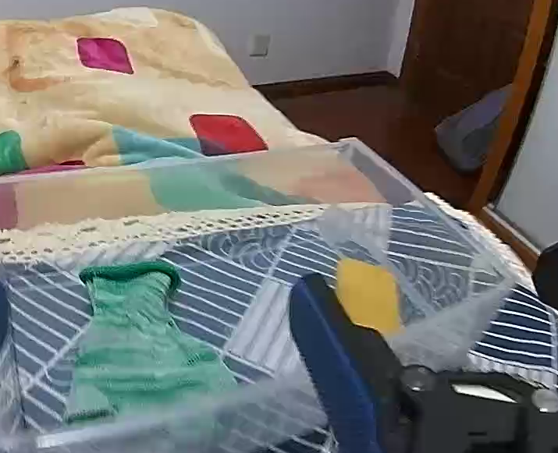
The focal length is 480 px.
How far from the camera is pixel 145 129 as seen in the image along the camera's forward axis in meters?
0.566

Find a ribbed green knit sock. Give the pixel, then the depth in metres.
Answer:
(143, 357), 0.213 metres

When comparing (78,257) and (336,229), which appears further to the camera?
(336,229)

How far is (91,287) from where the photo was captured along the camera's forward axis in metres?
0.250

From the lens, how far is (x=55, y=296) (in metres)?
0.262

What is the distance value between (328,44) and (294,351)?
2.013 m

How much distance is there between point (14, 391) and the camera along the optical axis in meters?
0.195

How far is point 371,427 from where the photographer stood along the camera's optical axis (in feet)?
0.252

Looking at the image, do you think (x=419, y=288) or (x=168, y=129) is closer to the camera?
(x=419, y=288)

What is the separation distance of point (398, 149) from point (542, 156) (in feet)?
2.364

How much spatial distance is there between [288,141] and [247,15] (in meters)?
1.292

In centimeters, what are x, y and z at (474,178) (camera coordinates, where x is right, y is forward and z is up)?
(78.0, 177.4, 16.1)

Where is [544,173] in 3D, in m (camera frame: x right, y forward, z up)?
(0.795, 1.257, 0.120)

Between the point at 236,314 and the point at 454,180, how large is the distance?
5.432ft

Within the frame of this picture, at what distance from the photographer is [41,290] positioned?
0.263 metres

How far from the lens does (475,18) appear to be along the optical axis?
6.127ft

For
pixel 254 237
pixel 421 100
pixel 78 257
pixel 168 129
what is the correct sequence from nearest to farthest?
1. pixel 78 257
2. pixel 254 237
3. pixel 168 129
4. pixel 421 100

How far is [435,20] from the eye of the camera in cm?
204.8
